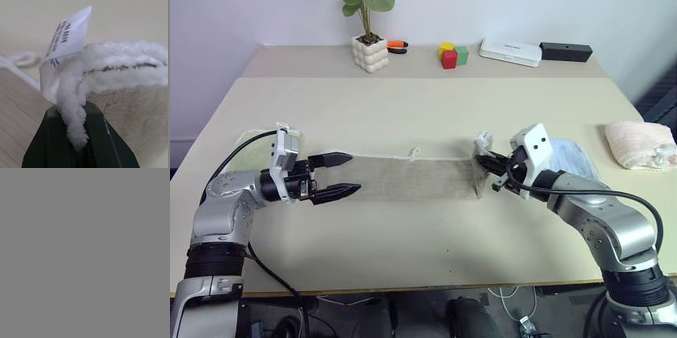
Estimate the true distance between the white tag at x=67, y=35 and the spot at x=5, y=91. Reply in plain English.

Estimated: 11.5 cm.

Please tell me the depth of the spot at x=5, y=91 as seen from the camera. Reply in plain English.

Somewhere near 20.8 cm.

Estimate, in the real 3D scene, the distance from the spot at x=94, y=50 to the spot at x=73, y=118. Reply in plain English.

That's roughly 3.8 cm.

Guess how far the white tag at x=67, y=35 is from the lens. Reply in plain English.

I'd estimate 12.1 cm.

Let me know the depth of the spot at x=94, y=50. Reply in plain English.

About 9.6 cm from the camera.

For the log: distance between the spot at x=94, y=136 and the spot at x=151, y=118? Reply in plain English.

Estimated: 6.1 cm.

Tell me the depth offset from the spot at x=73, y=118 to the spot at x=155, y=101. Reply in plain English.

By about 4.0 cm.

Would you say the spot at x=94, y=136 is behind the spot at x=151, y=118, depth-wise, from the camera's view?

no

